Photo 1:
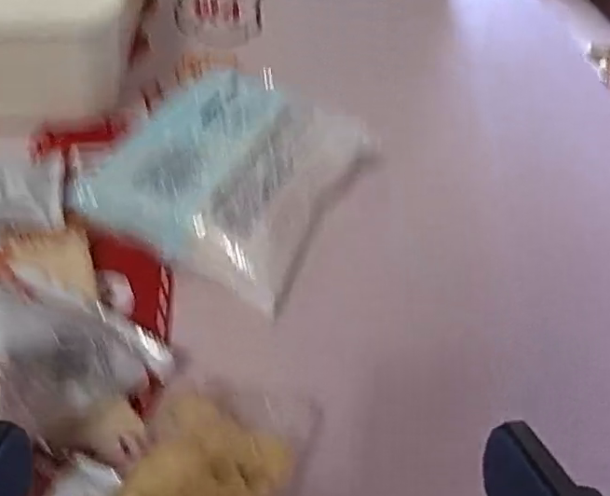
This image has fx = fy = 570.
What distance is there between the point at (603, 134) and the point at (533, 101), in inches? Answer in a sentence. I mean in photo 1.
The segment joining the point at (603, 134) and the point at (533, 101) has a length of 3.1 inches.
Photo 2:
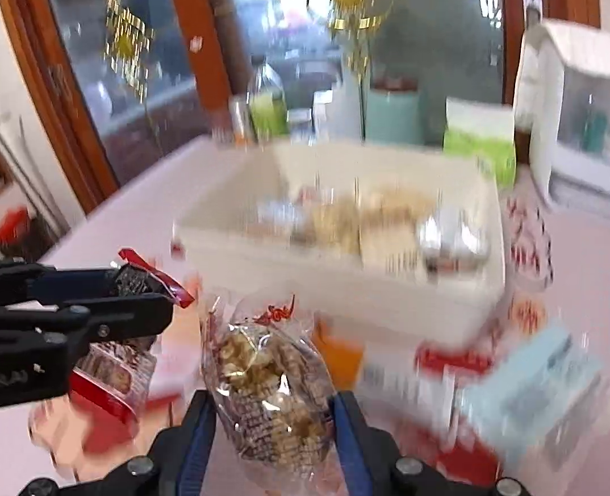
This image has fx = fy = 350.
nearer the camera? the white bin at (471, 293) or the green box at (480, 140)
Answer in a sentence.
Out of the white bin at (471, 293) and the green box at (480, 140), closest to the camera is the white bin.
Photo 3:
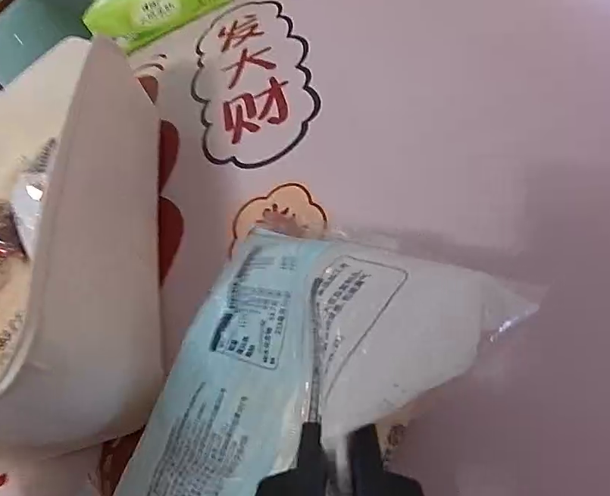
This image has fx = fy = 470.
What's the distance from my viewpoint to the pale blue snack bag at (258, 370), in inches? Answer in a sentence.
The pale blue snack bag at (258, 370) appears at a camera distance of 5.6 inches.
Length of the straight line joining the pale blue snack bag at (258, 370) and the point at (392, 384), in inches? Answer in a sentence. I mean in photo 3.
The actual distance between the pale blue snack bag at (258, 370) and the point at (392, 384) is close to 1.8 inches.
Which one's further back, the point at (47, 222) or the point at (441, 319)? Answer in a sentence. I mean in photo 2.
Depth comparison of the point at (47, 222) and the point at (441, 319): the farther is the point at (47, 222).
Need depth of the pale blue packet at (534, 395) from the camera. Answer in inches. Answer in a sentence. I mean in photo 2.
The range from the camera to the pale blue packet at (534, 395) is 8.3 inches.
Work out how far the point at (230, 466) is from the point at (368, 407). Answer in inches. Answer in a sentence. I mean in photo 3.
In the real scene, the point at (230, 466) and the point at (368, 407) are separated by 1.9 inches, point to point.
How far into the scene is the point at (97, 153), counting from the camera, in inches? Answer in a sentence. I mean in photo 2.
The distance between the lens and the point at (97, 153) is 44.2 inches.
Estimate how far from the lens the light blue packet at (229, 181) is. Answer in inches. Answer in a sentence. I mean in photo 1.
The light blue packet at (229, 181) has a depth from the camera of 11.8 inches.
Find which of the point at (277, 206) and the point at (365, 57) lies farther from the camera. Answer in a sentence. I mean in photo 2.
Given the point at (277, 206) and the point at (365, 57), the farther one from the lens is the point at (365, 57).
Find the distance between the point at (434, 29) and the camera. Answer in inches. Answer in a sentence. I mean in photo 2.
The estimated depth of the point at (434, 29) from the camera is 21.1 inches.
